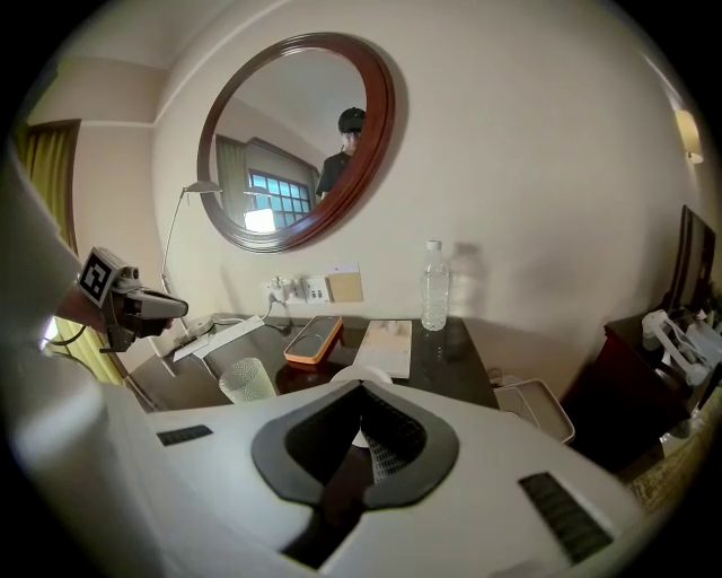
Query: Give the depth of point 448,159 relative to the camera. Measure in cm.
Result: 32 cm.
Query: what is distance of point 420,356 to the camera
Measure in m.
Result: 0.34 m.
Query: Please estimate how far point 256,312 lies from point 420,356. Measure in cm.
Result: 67 cm.
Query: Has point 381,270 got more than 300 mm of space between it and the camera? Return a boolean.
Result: True
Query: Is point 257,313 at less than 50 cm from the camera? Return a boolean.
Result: False
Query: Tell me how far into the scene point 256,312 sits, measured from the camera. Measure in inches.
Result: 26 in.
